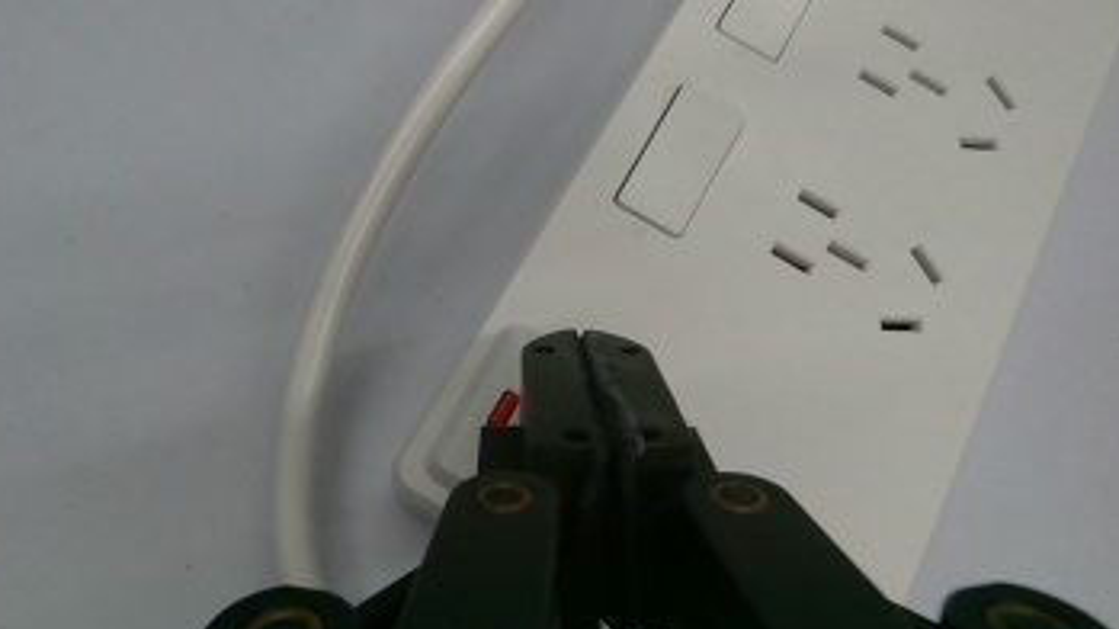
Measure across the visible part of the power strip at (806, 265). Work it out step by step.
True size ≈ 8.4 cm
Opposite edges: (577, 177), (1001, 341)
Size in pixels = sqrt((1001 - 577)^2 + (341 - 177)^2) = 455 px
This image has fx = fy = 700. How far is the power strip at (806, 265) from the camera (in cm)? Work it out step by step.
Depth = focal length * true size / size in pixels = 700 * 8.4 / 455 = 12.9 cm
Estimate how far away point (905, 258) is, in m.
0.129
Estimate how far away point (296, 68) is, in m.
0.149
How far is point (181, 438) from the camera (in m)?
0.130
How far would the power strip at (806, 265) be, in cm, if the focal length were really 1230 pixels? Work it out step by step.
Depth = focal length * true size / size in pixels = 1230 * 8.4 / 455 = 22.7 cm
